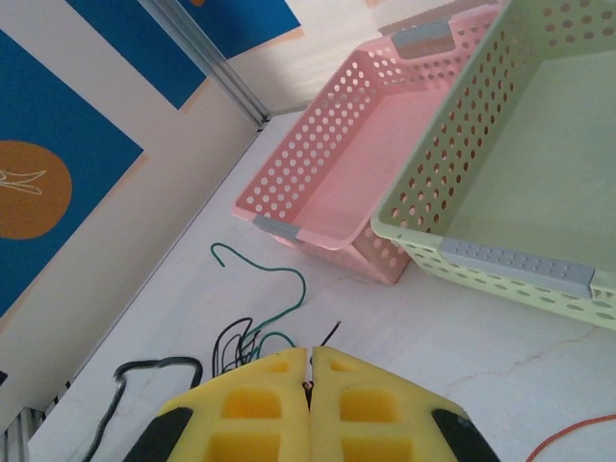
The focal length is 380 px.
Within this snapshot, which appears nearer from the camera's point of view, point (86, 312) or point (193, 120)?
point (86, 312)

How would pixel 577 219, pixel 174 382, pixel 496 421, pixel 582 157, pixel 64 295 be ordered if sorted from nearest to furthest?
pixel 496 421 < pixel 577 219 < pixel 582 157 < pixel 174 382 < pixel 64 295

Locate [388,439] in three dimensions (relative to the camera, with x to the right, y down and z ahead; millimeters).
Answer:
(13, 33, 59)

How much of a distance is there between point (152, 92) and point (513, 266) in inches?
28.48

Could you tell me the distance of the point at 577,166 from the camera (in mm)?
296

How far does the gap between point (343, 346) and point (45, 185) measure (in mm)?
588

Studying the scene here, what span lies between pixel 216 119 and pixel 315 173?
0.409 m

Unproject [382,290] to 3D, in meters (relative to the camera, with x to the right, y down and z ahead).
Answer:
(0.070, 0.054, 0.345)

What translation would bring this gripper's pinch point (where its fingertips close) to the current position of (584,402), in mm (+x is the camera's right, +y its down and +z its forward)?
(156, 63, 118)

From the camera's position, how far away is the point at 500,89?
355 millimetres

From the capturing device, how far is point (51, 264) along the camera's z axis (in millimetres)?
653

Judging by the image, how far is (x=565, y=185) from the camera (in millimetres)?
293

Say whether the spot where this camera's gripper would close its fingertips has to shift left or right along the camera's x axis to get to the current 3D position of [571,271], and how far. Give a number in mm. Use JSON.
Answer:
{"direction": "right", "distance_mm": 125}

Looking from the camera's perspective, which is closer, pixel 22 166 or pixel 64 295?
pixel 22 166

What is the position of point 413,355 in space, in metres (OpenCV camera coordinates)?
(0.082, 0.096, 0.289)

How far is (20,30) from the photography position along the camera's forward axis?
23.21 inches

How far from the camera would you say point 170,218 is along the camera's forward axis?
779mm

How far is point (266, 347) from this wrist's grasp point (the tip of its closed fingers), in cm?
31.2

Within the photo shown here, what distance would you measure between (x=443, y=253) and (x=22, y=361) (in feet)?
2.420

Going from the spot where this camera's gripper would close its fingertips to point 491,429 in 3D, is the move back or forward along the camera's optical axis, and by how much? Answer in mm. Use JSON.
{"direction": "forward", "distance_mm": 137}

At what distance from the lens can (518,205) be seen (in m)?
0.308

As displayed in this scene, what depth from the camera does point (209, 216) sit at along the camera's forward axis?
67.3 centimetres

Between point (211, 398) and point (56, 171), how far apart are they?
71.8cm

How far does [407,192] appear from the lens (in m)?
0.298

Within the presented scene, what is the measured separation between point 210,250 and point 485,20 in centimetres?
46.2

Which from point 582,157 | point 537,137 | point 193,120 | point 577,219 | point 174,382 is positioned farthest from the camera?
point 193,120
